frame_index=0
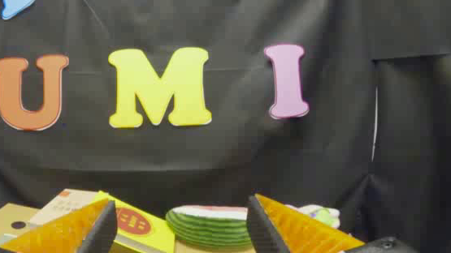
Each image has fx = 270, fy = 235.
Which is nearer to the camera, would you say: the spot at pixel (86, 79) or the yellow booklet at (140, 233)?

Looks like the yellow booklet at (140, 233).

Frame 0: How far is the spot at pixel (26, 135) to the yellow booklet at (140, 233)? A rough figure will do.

About 603 mm.

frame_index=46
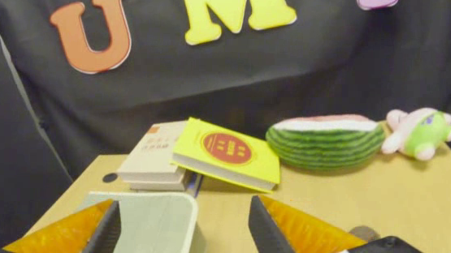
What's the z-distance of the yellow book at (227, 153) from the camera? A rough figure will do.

I'd estimate 653 mm.

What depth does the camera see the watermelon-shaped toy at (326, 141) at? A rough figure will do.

Estimated at 586 mm.

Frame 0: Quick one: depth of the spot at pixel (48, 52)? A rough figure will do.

It's 775 mm away.

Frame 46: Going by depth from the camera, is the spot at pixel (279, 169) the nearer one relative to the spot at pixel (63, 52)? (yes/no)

yes

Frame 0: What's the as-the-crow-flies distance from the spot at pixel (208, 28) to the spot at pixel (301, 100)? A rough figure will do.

approx 465 mm

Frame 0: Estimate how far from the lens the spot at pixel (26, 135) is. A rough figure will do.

I'd say 790 mm.

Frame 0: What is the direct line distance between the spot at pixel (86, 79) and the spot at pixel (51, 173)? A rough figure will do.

Around 432 mm, point to point.

